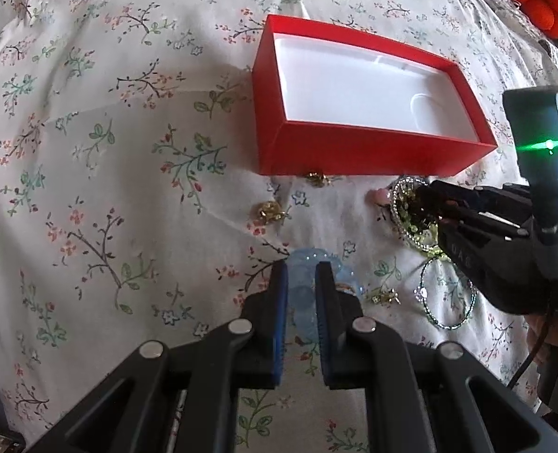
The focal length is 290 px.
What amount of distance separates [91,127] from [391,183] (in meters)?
0.222

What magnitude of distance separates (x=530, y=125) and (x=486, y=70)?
0.343 m

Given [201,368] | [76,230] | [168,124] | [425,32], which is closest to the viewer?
[201,368]

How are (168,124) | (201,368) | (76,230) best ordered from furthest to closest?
(168,124)
(76,230)
(201,368)

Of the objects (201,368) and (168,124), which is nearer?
(201,368)

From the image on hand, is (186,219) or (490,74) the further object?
(490,74)

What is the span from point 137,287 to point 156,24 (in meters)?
0.209

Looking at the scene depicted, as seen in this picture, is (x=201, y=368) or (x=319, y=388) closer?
(x=201, y=368)

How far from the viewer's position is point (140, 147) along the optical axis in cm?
16.1

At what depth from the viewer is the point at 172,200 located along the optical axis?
158 mm

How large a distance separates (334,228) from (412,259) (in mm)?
64

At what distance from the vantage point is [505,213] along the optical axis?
0.160 meters

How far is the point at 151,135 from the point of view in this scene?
0.533 feet

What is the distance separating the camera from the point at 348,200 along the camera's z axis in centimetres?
18.9

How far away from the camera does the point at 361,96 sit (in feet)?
0.563

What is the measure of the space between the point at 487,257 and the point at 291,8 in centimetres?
26.9

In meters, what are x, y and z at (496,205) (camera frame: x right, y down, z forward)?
(0.158, -0.012, 0.166)

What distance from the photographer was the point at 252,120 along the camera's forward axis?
0.605 feet

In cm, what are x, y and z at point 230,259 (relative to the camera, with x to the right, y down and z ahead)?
(-2.7, 1.8, 16.0)

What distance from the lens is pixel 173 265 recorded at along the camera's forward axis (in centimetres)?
15.0

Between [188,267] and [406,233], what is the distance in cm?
14.9

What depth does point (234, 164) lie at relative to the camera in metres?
0.174

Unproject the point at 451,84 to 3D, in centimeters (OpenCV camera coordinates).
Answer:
(15.3, -12.4, 20.0)
